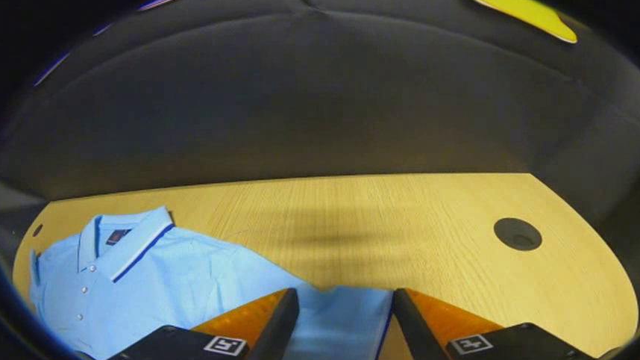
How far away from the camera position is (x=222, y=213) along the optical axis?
25.1 centimetres

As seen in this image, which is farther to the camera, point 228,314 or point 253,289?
point 253,289

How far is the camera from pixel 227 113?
0.730ft

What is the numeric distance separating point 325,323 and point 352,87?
0.738 feet

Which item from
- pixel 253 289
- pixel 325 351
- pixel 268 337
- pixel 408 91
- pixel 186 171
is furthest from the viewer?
pixel 186 171

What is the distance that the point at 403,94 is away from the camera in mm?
202

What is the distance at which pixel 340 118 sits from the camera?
0.754 feet

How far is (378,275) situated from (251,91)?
8.96 inches

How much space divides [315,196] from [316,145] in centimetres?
6.8

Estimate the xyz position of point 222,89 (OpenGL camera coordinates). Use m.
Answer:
(-0.103, 0.112, -0.199)

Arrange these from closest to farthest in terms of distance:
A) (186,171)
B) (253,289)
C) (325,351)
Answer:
(325,351), (253,289), (186,171)

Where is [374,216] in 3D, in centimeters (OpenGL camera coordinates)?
(5.5, -4.1, -22.2)

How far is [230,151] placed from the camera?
0.856 feet

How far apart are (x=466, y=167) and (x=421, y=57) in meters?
0.20

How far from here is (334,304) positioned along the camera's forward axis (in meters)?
0.13

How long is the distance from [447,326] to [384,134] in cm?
22.2

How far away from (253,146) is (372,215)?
0.532 ft

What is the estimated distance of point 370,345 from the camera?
101mm

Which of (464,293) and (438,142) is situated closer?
(464,293)

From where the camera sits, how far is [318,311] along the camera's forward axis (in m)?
0.13

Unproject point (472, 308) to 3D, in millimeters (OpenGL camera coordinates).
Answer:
(113, -105, -111)

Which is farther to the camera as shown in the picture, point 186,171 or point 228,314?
point 186,171

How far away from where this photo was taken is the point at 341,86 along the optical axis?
0.655 feet
